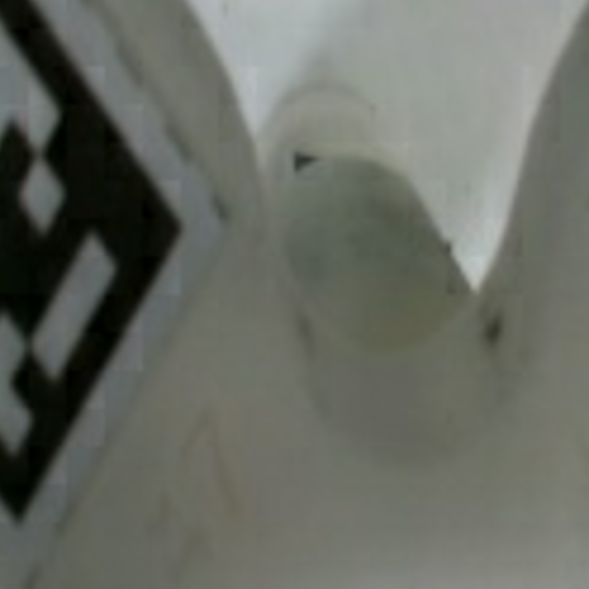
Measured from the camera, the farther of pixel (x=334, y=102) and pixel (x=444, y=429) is pixel (x=334, y=102).
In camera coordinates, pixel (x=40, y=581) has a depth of 6 centimetres.
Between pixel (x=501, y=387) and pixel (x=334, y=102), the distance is 11 centimetres.
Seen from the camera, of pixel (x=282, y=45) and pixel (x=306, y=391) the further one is pixel (x=282, y=45).
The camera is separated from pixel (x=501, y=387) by 6 centimetres.
